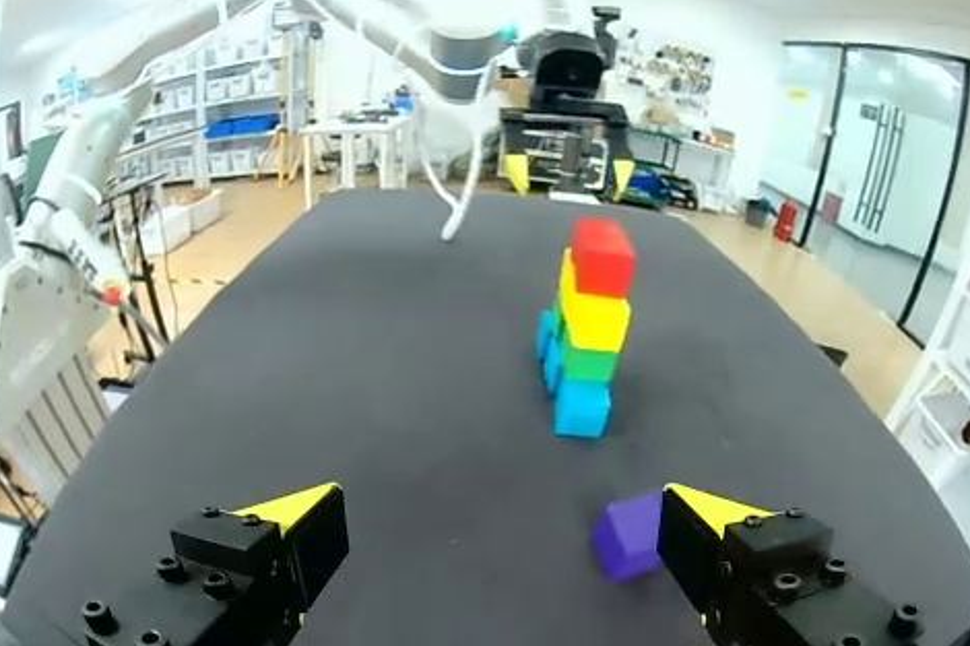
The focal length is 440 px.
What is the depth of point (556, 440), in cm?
27.8
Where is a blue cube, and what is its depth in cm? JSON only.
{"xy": [580, 399], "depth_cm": 27.2}
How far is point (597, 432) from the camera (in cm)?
28.0
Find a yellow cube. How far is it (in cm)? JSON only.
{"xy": [595, 320], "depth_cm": 25.6}
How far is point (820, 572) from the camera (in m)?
0.056
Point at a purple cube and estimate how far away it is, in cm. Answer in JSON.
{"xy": [626, 527], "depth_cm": 19.0}
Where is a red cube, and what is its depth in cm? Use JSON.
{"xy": [599, 244], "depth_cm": 25.2}
